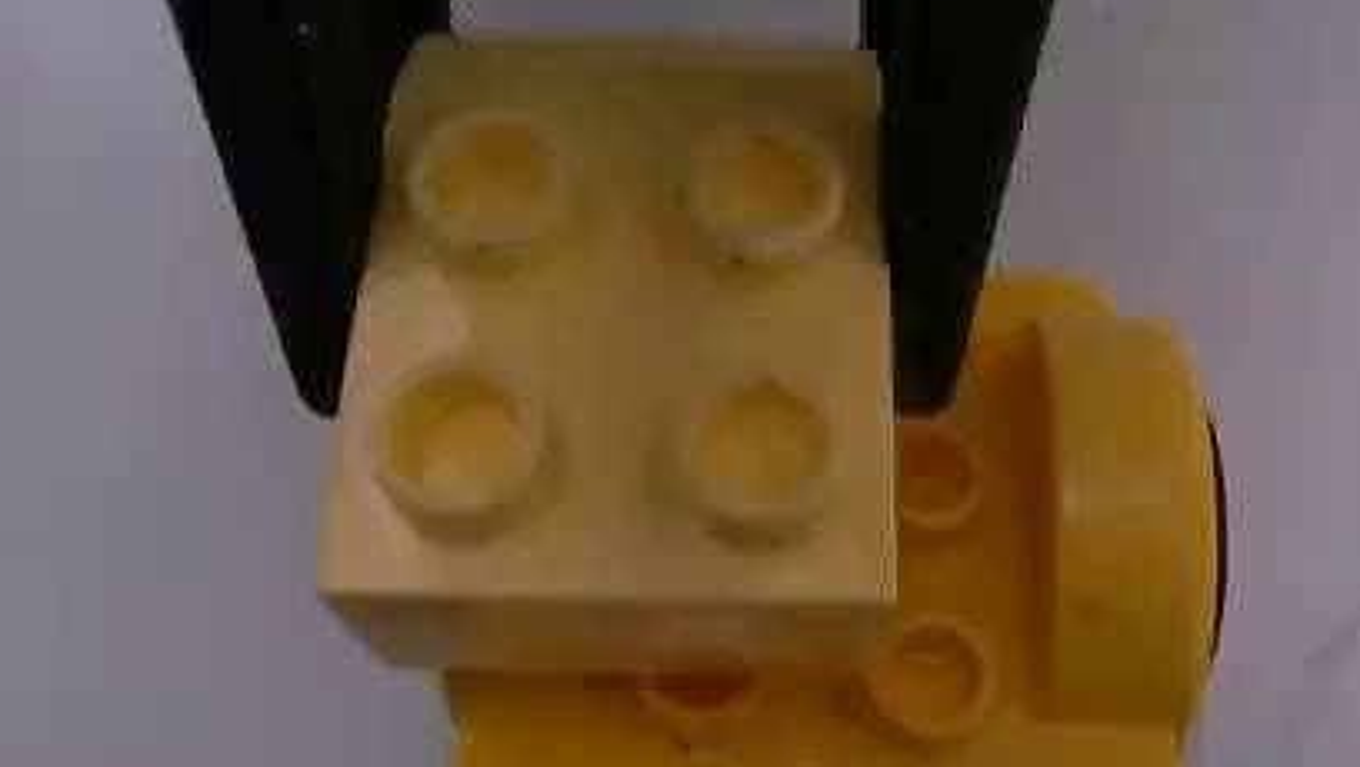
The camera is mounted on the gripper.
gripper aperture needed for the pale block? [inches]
1.2 inches
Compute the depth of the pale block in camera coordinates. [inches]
3.0 inches
